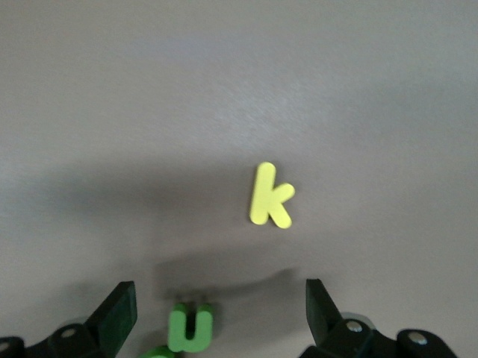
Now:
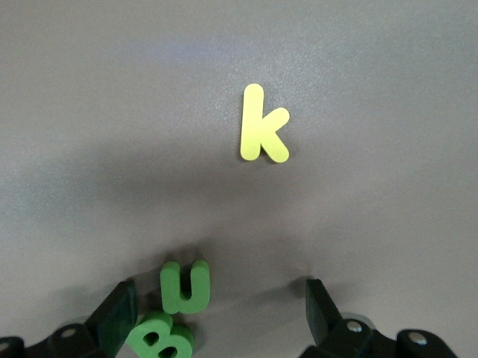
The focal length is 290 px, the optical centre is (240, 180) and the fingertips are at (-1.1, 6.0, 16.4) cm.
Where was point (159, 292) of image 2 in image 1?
[165, 331]
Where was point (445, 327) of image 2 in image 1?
out of view
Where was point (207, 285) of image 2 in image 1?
[210, 328]
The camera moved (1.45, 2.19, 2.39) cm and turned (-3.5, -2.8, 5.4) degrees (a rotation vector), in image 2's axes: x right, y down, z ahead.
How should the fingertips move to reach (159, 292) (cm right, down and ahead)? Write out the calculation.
Match in image 1: (165, 331)
Lens distortion: small
Without the rotation = (165, 331) rotated by (3.5, 2.8, -5.4) degrees = (195, 313)
Parallax in x = 195 - 159 = 36 px
Pixels from centre = 195 - 240 = -45 px
Depth = (focal length · move right - pixels from centre · move ahead) / parallax = (290 · 1.45 - (-45) · 2.39) / 36 = (420.5 - (-107.55)) / 36 = 528.05 / 36 = 14.7 cm
Right of the camera = (x - centre x) · depth / focal length = (159 - 240) · 14.7 / 290 = -4.1 cm
Down from the camera = (y - centre y) · depth / focal length = (292 - 180) · 14.7 / 290 = 5.7 cm
Offset = (right, down, depth) - fingertips = (-4.1, 5.7, 14.7) - (-1.1, 6.0, 16.4) = (-3.0, -0.3, -1.7) cm
Between the fingers? maybe
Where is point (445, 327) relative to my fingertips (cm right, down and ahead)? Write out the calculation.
Match in image 1: out of view, so can't triangulate
Estimated depth ≈ 15.4 cm
Right of the camera = (x - centre x) · depth / focal length = (445 - 240) · 15.4 / 290 = 10.9 cm
Down from the camera = (y - centre y) · depth / focal length = (327 - 180) · 15.4 / 290 = 7.8 cm
Offset = (right, down, depth) - fingertips = (10.9, 7.8, 15.4) - (-1.1, 6.0, 16.4) = (12.0, 1.8, -1.0) cm
Between the fingers? no
